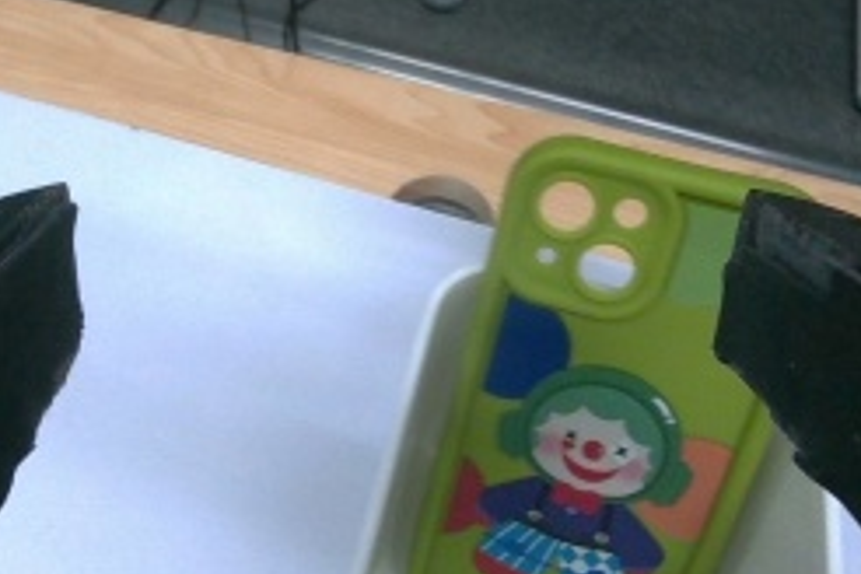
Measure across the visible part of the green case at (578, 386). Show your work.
Actual size ≈ 7.4 cm
Endpoints: (468, 359), (767, 433)
Size in the image = √((767 - 468)² + (433 - 359)²) = 308 px
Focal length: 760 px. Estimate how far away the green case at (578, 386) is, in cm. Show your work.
Depth = focal length × actual size / size in the image = 760 × 7.4 / 308 = 18.3 cm
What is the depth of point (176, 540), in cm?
25.2
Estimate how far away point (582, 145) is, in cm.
18.2
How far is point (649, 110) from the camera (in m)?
1.270
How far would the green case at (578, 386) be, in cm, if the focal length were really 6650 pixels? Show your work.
Depth = focal length × actual size / size in the image = 6650 × 7.4 / 308 = 159.8 cm
